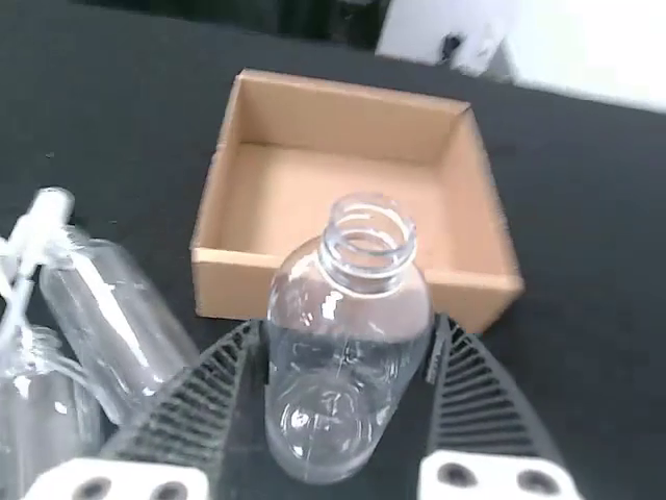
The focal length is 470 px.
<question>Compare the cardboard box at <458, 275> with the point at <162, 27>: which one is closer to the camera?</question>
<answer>The cardboard box at <458, 275>.</answer>
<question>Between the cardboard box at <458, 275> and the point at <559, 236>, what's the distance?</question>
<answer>About 12.4 centimeters.</answer>
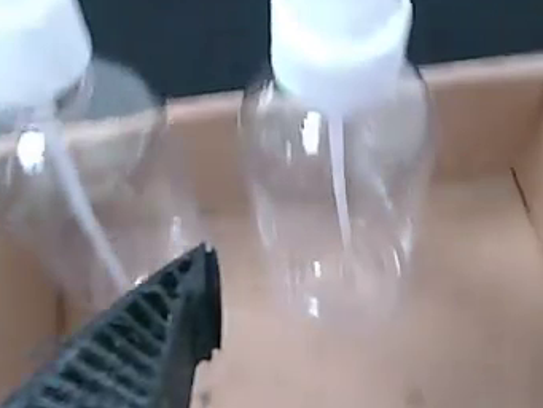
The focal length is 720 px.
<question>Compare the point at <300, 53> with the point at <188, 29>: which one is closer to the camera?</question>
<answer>The point at <300, 53>.</answer>
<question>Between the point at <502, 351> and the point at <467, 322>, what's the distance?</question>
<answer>About 1.2 centimeters.</answer>
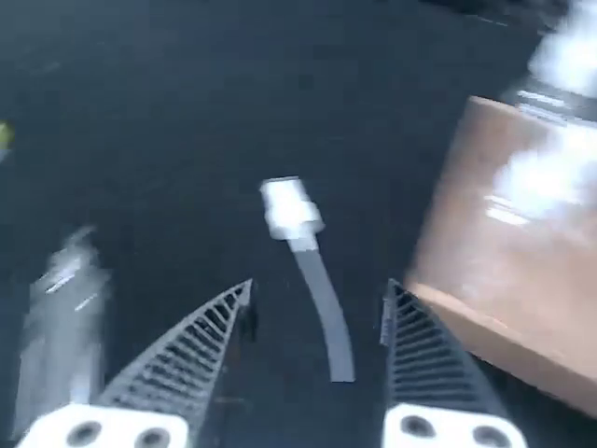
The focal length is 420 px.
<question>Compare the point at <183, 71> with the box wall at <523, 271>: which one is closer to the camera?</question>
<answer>The box wall at <523, 271>.</answer>
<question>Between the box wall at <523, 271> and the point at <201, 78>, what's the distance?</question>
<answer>About 27.7 centimeters.</answer>
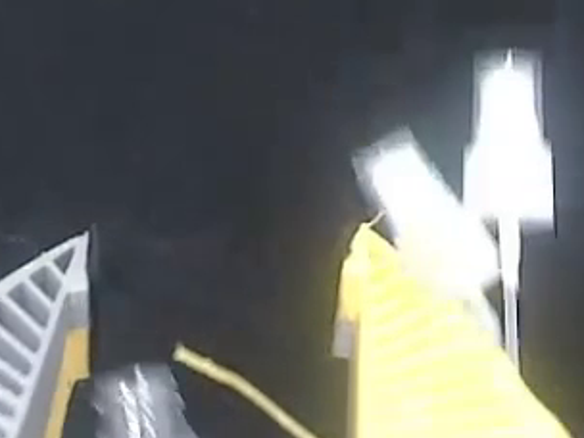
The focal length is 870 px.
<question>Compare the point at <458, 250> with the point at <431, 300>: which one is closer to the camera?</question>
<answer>The point at <431, 300>.</answer>
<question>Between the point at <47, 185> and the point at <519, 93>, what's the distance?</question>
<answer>About 13.0 centimeters.</answer>
